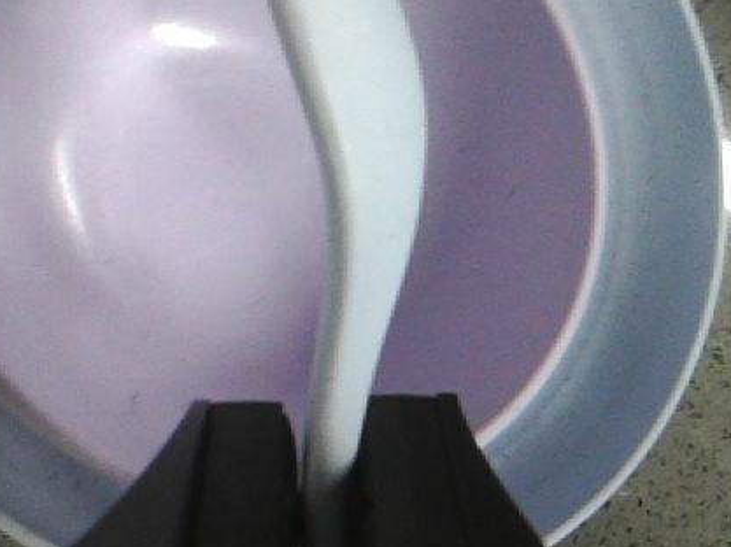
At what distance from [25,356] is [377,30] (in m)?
0.092

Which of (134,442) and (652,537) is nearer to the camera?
(134,442)

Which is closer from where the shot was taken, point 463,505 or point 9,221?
point 463,505

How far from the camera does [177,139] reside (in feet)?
0.660

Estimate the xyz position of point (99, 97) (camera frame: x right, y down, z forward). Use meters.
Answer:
(-0.061, -0.040, 0.194)

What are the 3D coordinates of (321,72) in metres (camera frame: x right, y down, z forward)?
(-0.005, -0.022, 0.093)

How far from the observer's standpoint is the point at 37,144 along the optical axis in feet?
0.601

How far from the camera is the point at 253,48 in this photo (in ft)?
0.694

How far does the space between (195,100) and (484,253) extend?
0.077 metres

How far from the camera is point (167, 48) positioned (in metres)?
0.203

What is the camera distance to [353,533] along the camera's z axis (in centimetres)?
9.8

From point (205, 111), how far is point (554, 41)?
0.268 feet

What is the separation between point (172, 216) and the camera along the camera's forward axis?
0.649ft

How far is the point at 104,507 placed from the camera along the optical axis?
17.5 centimetres

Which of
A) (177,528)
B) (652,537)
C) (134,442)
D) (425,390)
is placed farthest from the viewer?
(652,537)

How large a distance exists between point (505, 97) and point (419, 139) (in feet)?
0.324

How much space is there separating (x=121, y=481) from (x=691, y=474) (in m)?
0.171

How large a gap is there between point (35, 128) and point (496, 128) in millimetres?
101

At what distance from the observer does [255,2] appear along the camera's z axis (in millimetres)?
204

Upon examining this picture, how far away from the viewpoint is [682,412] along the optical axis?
0.258 m

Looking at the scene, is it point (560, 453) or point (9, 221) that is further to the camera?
point (560, 453)

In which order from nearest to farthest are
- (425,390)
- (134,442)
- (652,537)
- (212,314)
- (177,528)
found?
1. (177,528)
2. (134,442)
3. (425,390)
4. (212,314)
5. (652,537)

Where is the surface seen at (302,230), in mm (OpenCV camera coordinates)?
(-16, -10, 213)
